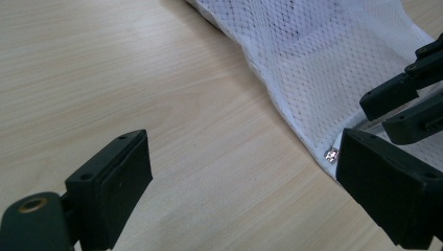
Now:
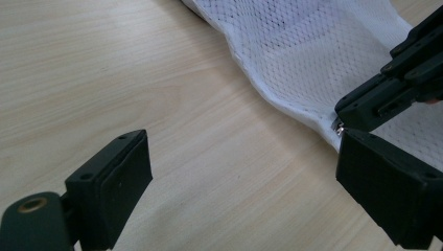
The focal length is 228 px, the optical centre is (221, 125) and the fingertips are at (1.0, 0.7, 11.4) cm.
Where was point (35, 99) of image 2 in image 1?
[69, 106]
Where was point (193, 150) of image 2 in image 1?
[212, 153]
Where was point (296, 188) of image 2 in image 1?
[311, 192]
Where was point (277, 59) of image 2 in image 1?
[292, 67]
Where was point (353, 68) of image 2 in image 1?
[368, 74]
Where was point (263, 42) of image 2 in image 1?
[277, 52]
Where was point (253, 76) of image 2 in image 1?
[270, 84]
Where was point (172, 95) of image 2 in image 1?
[192, 102]
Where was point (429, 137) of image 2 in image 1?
out of view
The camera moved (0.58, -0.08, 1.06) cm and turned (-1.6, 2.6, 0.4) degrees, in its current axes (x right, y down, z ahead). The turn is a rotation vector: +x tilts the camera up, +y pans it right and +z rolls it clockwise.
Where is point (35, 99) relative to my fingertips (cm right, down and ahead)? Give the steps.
In image 1: (69, 106)
Lens distortion: small
Corrected for the turn = (69, 106) rotated by (1.6, -2.6, -0.4) degrees = (53, 100)
Shift in x = 53 - 35 = 18 px
Pixels from centre = 53 - 221 = -168 px
Depth = (focal length * move right - pixels from centre * move ahead) / shift = (228 * 0.58 - (-168) * 1.06) / 18 = (132.24 - (-178.08)) / 18 = 310.32 / 18 = 17.2 cm
Right of the camera ≈ -14.3 cm
Down from the camera ≈ -2.0 cm
Offset = (right, down, depth) - fingertips = (-14.3, -2.0, 17.2) - (1.0, 0.7, 11.4) = (-15.3, -2.7, 5.8) cm
Between the fingers? no
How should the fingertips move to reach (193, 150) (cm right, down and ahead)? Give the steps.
In image 1: (212, 153)
Lens distortion: small
Corrected for the turn = (212, 153) rotated by (1.6, -2.6, -0.4) degrees = (202, 147)
Shift in x = 202 - 193 = 9 px, too small to triangulate
Depth ≈ 17.2 cm
Right of the camera = (x - centre x) * depth / focal length = (193 - 221) * 17.2 / 228 = -2.1 cm
Down from the camera = (y - centre y) * depth / focal length = (150 - 125) * 17.2 / 228 = 1.9 cm
Offset = (right, down, depth) - fingertips = (-2.1, 1.9, 17.2) - (1.0, 0.7, 11.4) = (-3.1, 1.2, 5.8) cm
Between the fingers? no
